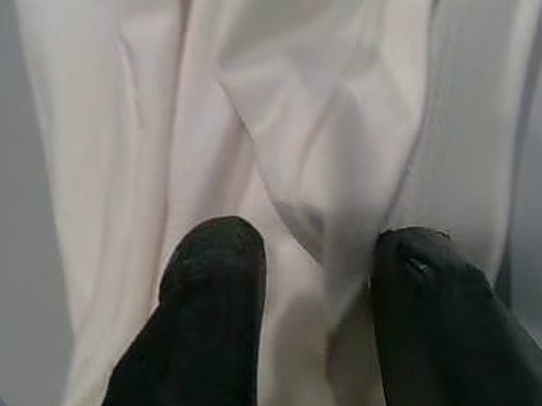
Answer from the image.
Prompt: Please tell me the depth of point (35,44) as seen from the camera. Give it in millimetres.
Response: 182

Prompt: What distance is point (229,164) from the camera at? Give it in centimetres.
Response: 12.8

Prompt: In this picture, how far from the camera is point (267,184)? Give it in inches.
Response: 4.5

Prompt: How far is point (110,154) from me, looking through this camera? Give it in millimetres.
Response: 165

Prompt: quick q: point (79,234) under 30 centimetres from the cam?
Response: yes

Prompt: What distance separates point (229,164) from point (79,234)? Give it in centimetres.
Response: 6.7

